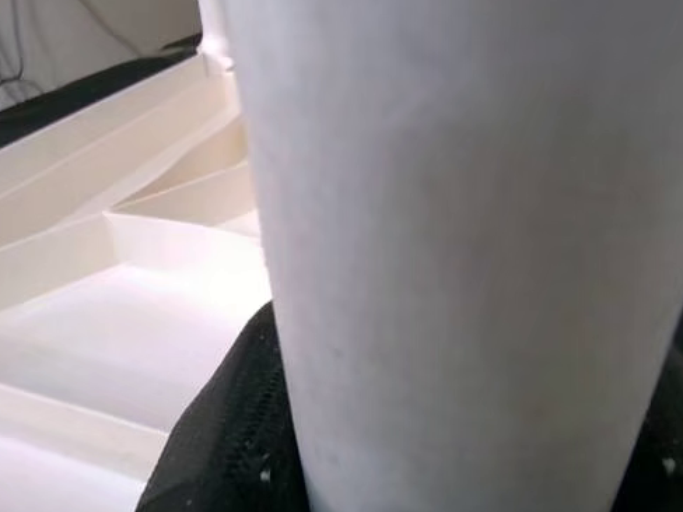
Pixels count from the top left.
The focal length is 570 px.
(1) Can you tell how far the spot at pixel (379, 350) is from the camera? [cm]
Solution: 5.1cm
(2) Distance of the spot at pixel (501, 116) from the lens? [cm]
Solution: 4.2cm
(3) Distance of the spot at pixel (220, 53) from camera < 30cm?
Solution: no
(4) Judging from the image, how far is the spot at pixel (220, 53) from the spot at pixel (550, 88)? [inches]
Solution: 16.9in
